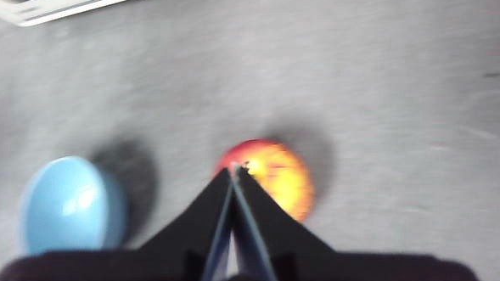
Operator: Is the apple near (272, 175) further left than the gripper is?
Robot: No
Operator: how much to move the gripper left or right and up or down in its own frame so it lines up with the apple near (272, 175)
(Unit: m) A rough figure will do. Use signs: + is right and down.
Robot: (0.03, 0.08)
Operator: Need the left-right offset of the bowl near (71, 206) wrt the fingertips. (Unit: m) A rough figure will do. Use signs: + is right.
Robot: -0.18
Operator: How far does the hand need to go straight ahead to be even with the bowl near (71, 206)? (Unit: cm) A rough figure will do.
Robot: 25
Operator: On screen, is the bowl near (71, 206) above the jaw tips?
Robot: No
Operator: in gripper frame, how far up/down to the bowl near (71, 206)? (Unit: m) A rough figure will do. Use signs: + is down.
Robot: 0.19
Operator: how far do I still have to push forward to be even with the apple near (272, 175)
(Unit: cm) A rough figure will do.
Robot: 12
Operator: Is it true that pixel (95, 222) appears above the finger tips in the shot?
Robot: No
